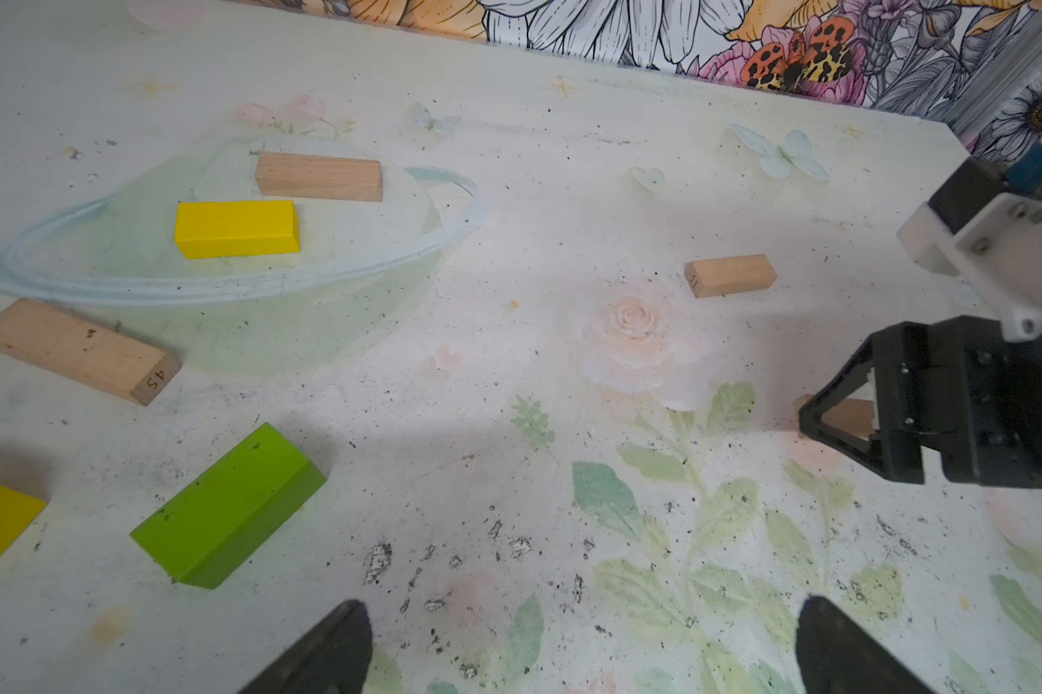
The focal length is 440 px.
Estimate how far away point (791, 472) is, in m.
0.298
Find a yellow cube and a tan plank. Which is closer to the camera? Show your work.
Yellow cube: at (239, 226), depth ≈ 26.9 cm
Tan plank: at (287, 174), depth ≈ 29.8 cm
Depths: 26.9 < 29.8
Closer: yellow cube
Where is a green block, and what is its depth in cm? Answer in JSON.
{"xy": [208, 528], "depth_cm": 18.3}
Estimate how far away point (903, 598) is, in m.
0.274
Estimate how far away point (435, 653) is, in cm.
20.5
